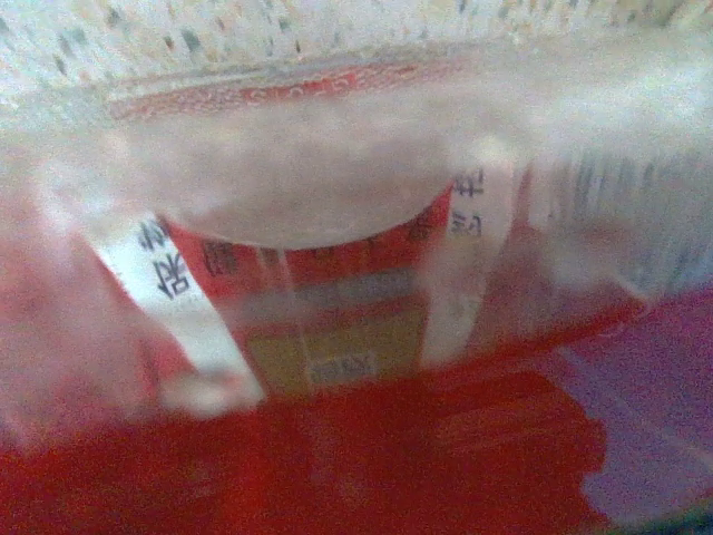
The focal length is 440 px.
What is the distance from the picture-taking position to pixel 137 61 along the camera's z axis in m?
0.069

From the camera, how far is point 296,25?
0.234 feet

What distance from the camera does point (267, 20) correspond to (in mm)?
70

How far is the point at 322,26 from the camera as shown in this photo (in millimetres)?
72

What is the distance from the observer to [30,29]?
6.4 cm
